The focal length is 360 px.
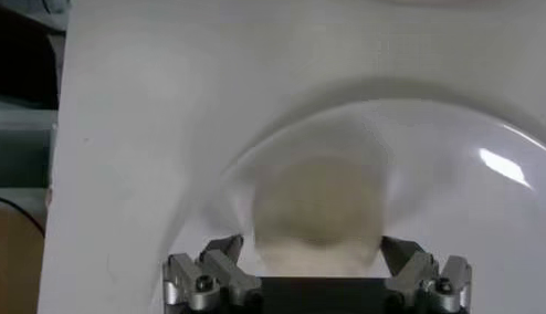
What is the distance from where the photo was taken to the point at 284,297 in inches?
5.91

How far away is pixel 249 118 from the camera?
0.257m

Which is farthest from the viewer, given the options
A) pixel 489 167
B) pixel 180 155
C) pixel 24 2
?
pixel 24 2

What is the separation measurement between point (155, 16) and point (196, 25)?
3.2cm

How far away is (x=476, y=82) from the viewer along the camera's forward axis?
0.820 ft

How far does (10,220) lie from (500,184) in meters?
1.200

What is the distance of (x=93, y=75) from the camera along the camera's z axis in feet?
0.881

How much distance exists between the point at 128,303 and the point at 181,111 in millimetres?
135

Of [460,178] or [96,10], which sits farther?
[96,10]

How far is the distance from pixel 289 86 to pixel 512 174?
0.519 ft

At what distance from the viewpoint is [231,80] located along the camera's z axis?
262mm

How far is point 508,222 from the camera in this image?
227 millimetres

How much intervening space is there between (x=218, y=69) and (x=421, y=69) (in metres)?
0.146

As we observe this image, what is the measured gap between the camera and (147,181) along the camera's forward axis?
0.841ft

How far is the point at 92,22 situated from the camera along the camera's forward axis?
274mm

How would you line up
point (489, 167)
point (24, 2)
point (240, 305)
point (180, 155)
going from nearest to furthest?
1. point (240, 305)
2. point (489, 167)
3. point (180, 155)
4. point (24, 2)

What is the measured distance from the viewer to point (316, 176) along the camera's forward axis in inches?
9.01

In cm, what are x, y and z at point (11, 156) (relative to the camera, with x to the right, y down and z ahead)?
(-55.2, -0.1, 79.5)

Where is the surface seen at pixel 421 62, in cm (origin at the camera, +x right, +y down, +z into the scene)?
(10.7, -6.8, 25.4)

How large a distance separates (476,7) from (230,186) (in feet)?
0.722

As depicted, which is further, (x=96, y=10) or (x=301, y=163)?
(x=96, y=10)

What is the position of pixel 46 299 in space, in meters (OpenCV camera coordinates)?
(-0.151, 0.095, 0.250)

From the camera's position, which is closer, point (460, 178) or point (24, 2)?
point (460, 178)
